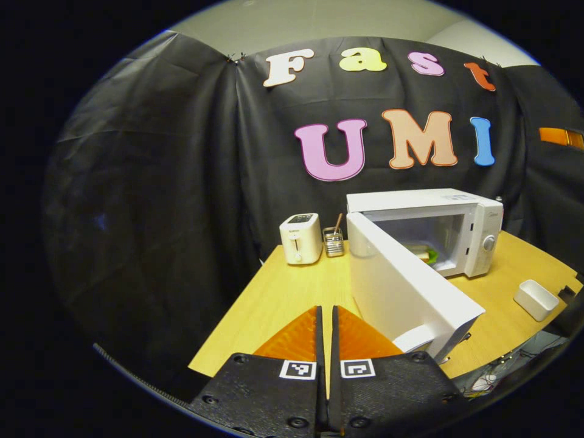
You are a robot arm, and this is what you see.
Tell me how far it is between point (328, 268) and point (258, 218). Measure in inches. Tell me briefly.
Approximately 17.4 inches.
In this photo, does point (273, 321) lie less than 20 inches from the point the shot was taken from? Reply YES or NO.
YES.
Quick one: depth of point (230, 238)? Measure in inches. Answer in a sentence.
That's 31.4 inches.
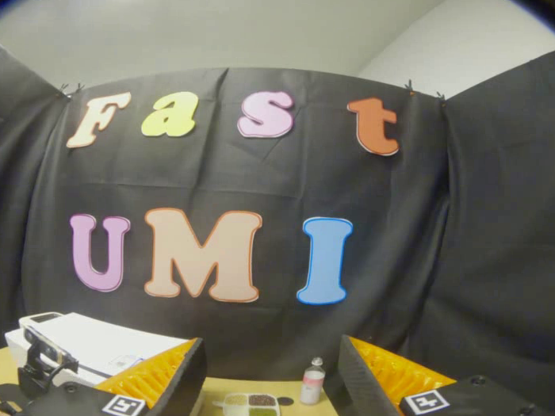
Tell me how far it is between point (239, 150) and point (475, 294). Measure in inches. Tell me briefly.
Approximately 36.8 inches.
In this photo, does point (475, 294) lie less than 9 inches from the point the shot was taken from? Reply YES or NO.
NO.
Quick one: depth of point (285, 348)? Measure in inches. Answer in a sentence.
That's 28.0 inches.
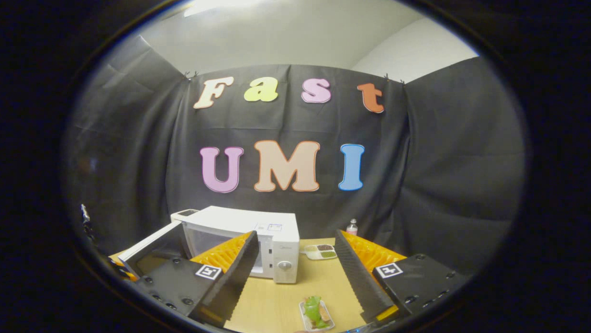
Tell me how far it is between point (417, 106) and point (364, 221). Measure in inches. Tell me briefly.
Approximately 39.9 inches.
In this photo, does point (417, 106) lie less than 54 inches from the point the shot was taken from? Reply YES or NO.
YES.
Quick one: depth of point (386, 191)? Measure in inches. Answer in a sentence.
That's 34.9 inches.
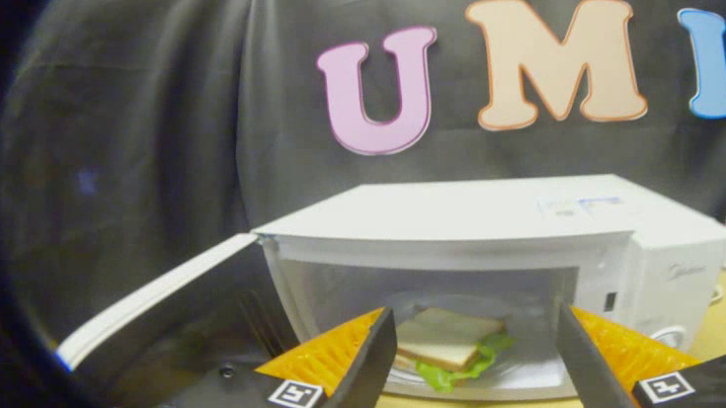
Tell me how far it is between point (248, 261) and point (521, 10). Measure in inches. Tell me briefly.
Approximately 27.5 inches.
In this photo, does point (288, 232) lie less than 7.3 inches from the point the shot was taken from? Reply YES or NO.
NO.
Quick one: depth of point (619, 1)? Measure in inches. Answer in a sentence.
That's 14.6 inches.
